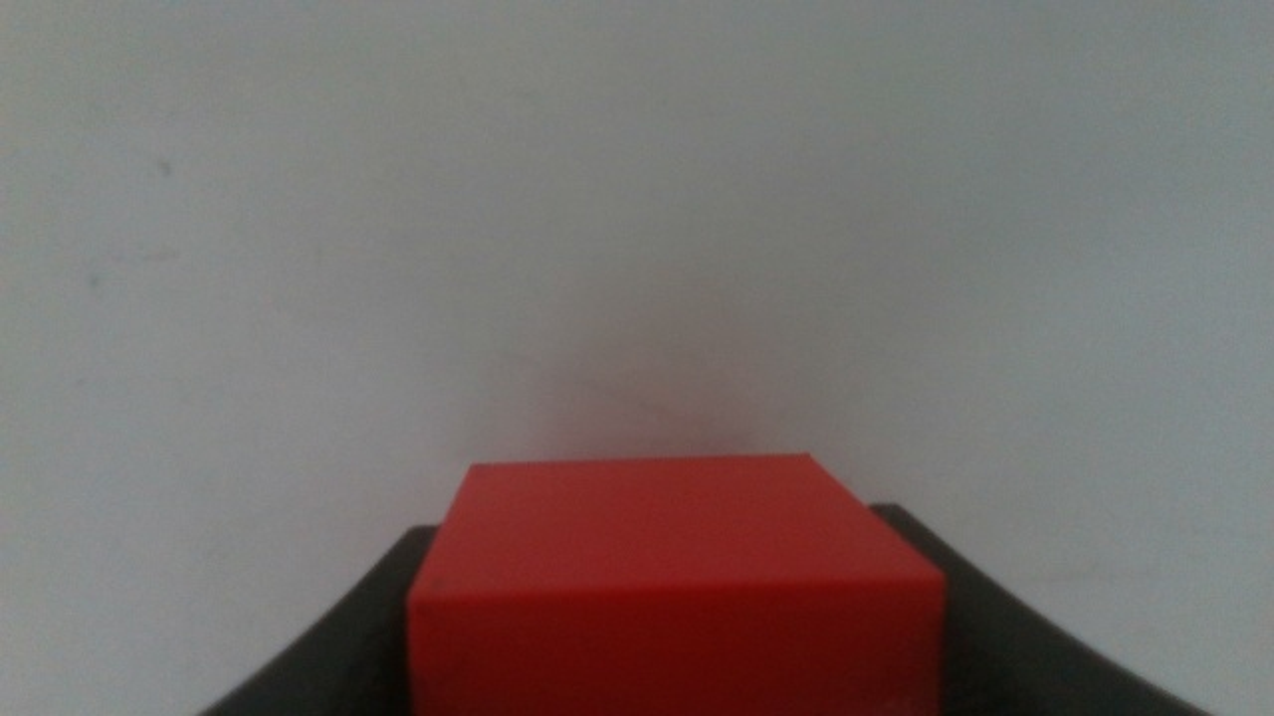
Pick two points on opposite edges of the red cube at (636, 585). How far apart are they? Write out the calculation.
True span ≈ 5.4 cm
Edge pixels: (413, 585), (942, 585)
Span in the image = 942 − 413 = 529 px
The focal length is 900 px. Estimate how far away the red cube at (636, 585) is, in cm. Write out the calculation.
Distance = focal length × true span ÷ span in the image = 900 × 5.4 ÷ 529 = 9.2 cm
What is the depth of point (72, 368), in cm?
13.9
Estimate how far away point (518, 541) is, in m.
0.11
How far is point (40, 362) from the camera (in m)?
0.14
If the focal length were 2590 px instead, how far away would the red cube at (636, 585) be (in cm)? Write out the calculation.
Distance = focal length × true span ÷ span in the image = 2590 × 5.4 ÷ 529 = 26.4 cm
